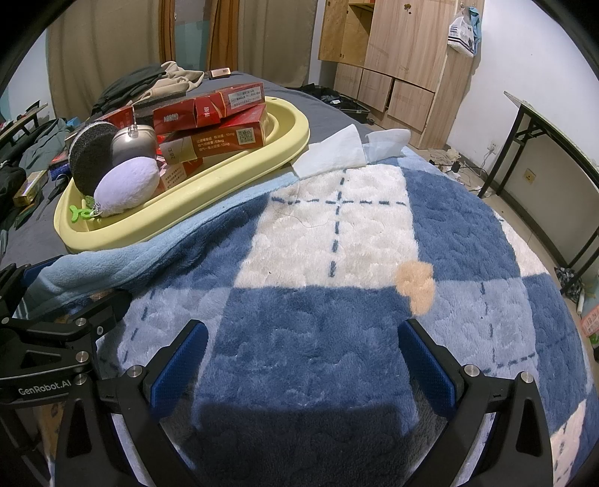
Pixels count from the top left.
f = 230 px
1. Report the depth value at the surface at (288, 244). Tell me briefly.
The camera is 13.0 cm from the surface at (288, 244).
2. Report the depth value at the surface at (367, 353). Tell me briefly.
The camera is 9.4 cm from the surface at (367, 353).
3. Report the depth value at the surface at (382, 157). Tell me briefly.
The camera is 18.7 cm from the surface at (382, 157).
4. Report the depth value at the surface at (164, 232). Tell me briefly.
The camera is 12.5 cm from the surface at (164, 232).
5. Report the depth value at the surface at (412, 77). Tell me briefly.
The camera is 100.5 cm from the surface at (412, 77).
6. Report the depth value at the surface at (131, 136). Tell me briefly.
The camera is 12.0 cm from the surface at (131, 136).
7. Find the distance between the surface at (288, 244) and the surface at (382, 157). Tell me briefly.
Around 13.0 cm, point to point.
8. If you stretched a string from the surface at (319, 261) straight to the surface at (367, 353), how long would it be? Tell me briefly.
About 5.4 cm.
